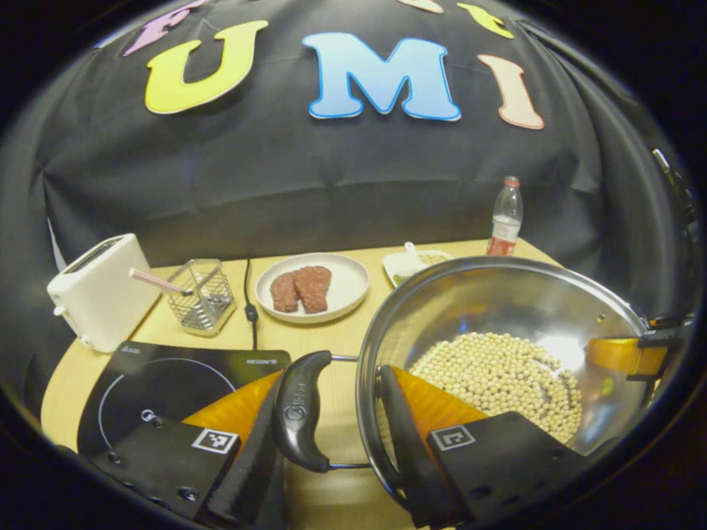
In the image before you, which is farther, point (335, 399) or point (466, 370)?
point (335, 399)

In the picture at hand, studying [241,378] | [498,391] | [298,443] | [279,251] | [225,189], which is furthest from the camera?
[279,251]

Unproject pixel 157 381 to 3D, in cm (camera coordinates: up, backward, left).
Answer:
(-16.3, -19.0, 23.1)

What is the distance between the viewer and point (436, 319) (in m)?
0.219

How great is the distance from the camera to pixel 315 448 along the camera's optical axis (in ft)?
0.252

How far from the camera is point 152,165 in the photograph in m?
0.403

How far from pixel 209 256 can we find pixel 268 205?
0.236 m

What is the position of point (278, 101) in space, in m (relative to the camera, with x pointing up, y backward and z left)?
(0.406, -0.401, 0.151)

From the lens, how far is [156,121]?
0.344m

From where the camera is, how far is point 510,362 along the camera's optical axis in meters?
0.190

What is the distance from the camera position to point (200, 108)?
364 millimetres

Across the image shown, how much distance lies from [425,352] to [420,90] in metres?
0.610

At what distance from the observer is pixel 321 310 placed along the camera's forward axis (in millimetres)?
402

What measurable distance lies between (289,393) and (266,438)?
3.2cm

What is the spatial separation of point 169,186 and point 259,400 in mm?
610

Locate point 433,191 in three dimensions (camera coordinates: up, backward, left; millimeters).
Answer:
(207, -565, -203)

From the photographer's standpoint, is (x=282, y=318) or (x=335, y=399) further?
(x=282, y=318)

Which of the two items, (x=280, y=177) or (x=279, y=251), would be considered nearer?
(x=280, y=177)

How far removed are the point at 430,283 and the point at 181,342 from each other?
39.8 cm

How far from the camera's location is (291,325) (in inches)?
15.09

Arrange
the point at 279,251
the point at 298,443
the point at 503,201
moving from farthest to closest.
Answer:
the point at 279,251, the point at 503,201, the point at 298,443

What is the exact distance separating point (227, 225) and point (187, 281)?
22.0 centimetres

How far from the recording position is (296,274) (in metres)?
0.472
